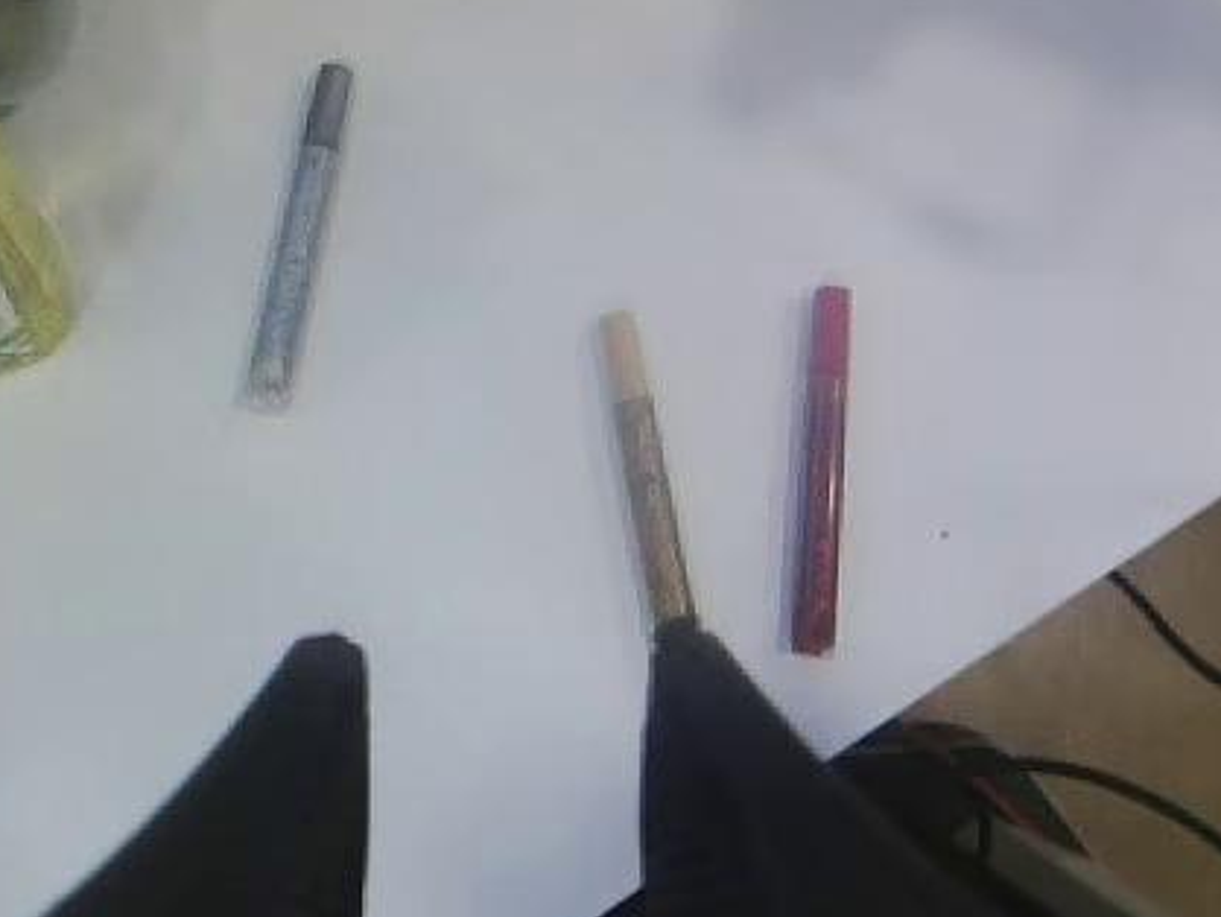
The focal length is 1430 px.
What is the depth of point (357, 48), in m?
0.524
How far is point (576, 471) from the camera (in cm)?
48.4
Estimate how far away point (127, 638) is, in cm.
45.2
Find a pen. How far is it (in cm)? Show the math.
Location: (828, 366)
Opposite edges: (812, 655), (834, 288)
Apparent size = √((834 - 812)² + (655 - 288)²) = 368 px
Physical size ≈ 12.7 cm
Distance = focal length · physical size / apparent size = 1430 · 12.7 / 368 = 49.4 cm
